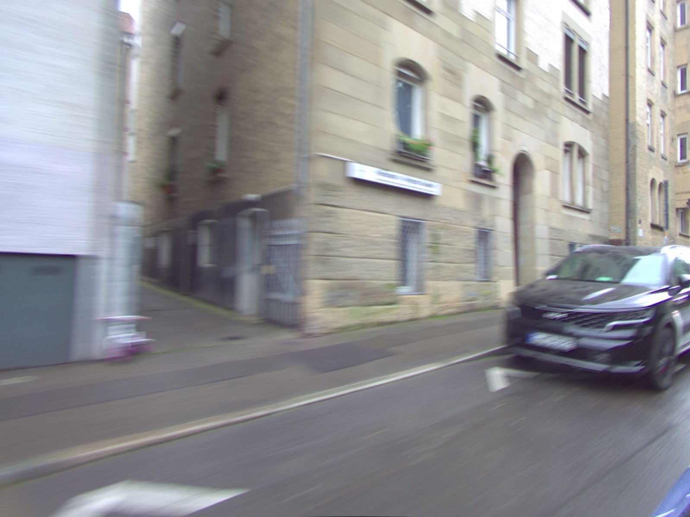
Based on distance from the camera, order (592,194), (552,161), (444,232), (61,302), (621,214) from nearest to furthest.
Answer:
(61,302) → (444,232) → (552,161) → (592,194) → (621,214)

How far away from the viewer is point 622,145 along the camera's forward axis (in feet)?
58.2

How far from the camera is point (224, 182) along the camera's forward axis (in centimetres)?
1057

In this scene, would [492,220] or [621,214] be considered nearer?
[492,220]

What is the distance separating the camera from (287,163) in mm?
8252

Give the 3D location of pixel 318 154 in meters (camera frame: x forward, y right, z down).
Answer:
(7.40, -0.45, -1.73)

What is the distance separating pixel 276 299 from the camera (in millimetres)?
8161

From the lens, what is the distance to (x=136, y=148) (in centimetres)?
1813

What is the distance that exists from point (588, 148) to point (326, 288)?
11.7 meters

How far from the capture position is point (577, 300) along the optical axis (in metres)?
5.02

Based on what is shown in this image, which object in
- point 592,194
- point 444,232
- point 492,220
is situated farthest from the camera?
point 592,194

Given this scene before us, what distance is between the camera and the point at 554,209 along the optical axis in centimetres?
1256

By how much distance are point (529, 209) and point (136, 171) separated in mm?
15177

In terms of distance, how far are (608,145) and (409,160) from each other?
14138 mm

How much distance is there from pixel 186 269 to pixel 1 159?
26.1 ft

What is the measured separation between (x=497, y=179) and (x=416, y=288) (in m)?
3.87

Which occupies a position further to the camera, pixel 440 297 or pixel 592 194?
pixel 592 194

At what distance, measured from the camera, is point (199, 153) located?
12069mm

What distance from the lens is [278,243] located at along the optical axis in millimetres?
8209

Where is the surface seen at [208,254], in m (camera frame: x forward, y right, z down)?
(11.70, -3.69, -0.10)

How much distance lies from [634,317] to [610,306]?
27 cm

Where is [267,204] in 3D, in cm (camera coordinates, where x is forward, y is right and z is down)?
(881, -158, -107)
